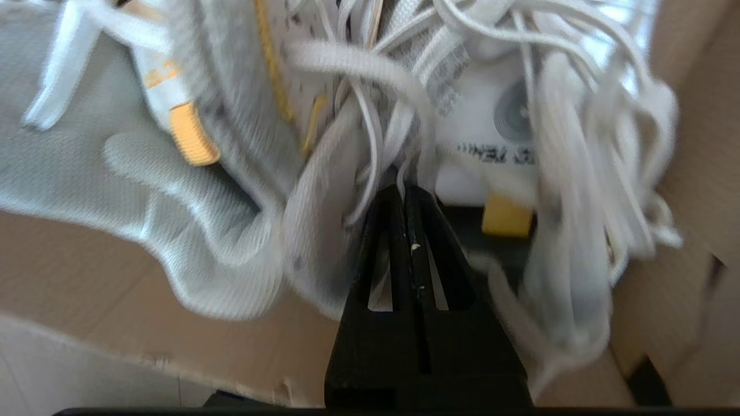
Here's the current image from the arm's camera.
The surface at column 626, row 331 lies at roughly 6.2 in from the camera.
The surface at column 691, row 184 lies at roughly 5.4 in from the camera.
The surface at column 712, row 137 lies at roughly 5.2 in from the camera.
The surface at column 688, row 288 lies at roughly 5.3 in from the camera.
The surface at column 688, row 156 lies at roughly 5.5 in from the camera.
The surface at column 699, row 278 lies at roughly 5.1 in from the camera.
